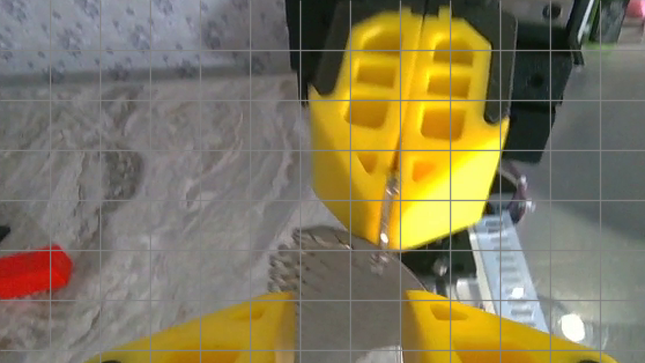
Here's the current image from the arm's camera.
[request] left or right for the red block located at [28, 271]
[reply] Relative to the end effector, the red block located at [28, 271] falls on the left.
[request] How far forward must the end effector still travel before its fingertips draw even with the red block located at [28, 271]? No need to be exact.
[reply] Looking down the gripper's axis, the fingertips are behind the red block located at [28, 271] by 0.25 metres.
